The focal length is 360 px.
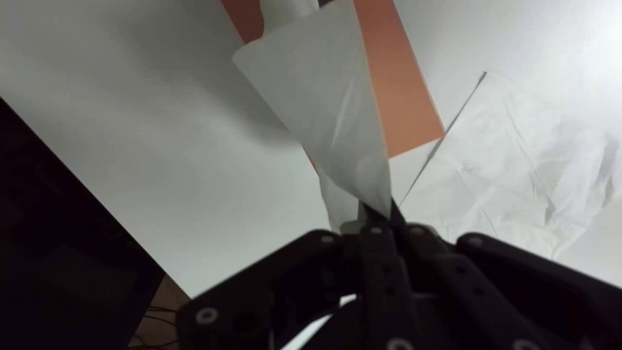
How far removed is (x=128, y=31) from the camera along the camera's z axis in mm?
417

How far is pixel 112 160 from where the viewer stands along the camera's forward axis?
0.50 m

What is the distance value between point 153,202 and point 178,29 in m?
0.25

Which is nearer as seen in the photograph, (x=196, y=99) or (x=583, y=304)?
(x=583, y=304)

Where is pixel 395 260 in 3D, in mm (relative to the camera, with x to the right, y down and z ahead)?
(24, 24, 102)

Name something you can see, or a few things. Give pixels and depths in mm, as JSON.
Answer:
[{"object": "creased white sheet", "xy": [524, 165], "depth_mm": 423}]

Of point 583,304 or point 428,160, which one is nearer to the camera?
point 583,304

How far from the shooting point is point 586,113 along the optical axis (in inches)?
15.32

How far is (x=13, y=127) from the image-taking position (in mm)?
603

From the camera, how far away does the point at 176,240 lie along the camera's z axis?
0.55m

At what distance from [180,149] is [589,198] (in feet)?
1.70

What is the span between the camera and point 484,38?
370mm

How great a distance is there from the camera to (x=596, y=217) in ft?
1.44

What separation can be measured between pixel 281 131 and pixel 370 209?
311mm

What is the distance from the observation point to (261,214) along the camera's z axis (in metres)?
0.51

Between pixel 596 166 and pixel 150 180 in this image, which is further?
pixel 150 180

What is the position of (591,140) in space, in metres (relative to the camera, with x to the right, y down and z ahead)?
(0.313, -0.041, 0.401)

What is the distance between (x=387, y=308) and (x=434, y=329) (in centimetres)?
1.4
